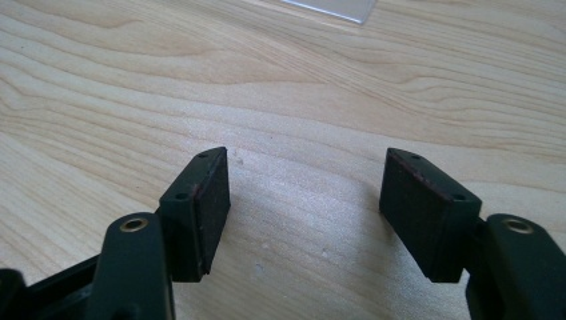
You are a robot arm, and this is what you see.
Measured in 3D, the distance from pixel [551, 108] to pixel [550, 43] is 4.6 centimeters.
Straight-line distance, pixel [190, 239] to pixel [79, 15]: 16.7 centimeters.
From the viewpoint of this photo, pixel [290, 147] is 12.3 centimeters away.
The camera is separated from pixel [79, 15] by 16.2 centimeters.
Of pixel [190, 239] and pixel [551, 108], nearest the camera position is pixel [190, 239].
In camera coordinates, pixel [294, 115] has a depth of 13.0 centimeters.
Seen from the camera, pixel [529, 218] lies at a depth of 11.0 centimeters.
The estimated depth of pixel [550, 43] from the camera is 15.4 centimeters.
